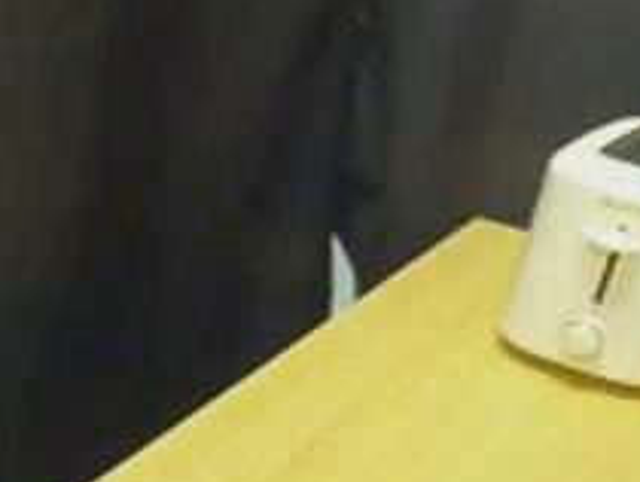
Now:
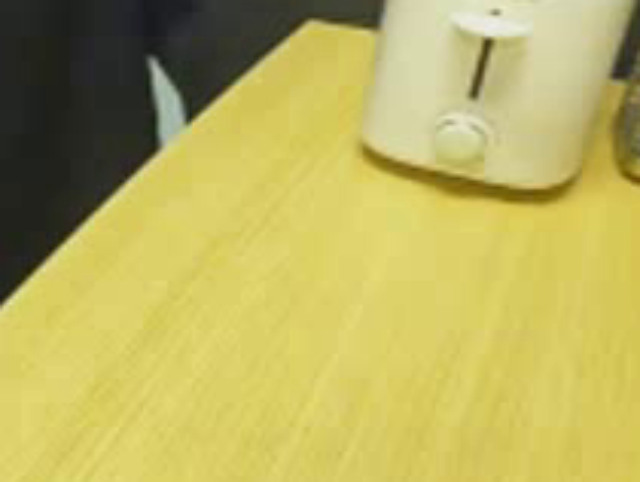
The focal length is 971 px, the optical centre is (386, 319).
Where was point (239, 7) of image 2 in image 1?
[417, 195]
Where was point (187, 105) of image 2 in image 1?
[359, 282]
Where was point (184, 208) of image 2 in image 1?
[339, 370]
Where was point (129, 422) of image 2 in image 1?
out of view
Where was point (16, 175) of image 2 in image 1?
[199, 321]
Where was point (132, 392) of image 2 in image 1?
out of view
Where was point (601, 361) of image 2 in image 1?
out of view
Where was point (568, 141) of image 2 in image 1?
out of view
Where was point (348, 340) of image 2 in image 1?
out of view
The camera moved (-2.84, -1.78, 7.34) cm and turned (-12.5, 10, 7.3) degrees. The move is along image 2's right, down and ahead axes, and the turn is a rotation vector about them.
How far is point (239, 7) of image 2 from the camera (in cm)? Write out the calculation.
Same point in image 1: (417, 195)
Lens distortion: too large to triangulate
Depth ≈ 71.4 cm
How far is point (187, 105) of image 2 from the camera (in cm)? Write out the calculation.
Same point in image 1: (359, 282)
Lens distortion: too large to triangulate
Depth ≈ 80.2 cm
